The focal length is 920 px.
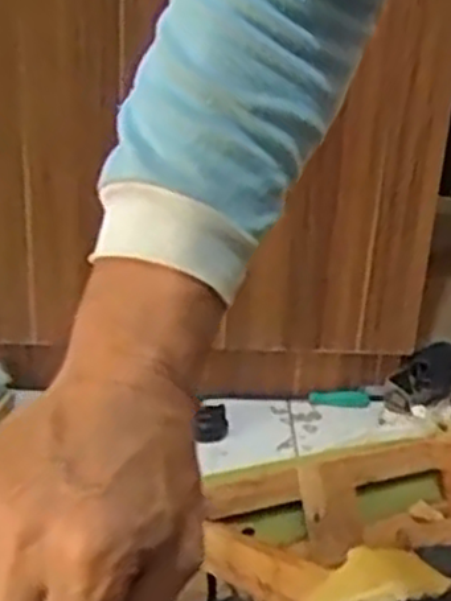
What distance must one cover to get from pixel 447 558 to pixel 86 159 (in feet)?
2.54

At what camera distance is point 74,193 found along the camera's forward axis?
1.42 m

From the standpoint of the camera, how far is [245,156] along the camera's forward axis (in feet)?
1.31

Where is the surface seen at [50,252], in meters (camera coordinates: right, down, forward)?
(-0.264, -0.073, 1.404)

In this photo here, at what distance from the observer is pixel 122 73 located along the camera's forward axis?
1.32 metres

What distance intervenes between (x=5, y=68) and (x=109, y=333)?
1.01 m

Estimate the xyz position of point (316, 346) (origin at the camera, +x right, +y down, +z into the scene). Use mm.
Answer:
(141, 71, 1423)

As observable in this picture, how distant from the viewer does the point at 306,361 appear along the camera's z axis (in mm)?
1428

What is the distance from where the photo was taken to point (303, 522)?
1.08 metres

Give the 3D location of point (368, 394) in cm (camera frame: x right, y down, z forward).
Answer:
(22.9, 15.0, 148.0)

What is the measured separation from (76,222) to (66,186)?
6.1cm

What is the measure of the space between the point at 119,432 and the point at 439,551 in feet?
2.65

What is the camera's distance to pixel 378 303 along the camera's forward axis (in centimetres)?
141.0

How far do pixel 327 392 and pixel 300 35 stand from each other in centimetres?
109.3

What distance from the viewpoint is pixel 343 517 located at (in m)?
1.11

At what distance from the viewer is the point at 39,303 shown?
141.7cm

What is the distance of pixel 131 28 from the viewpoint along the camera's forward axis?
1.27 m
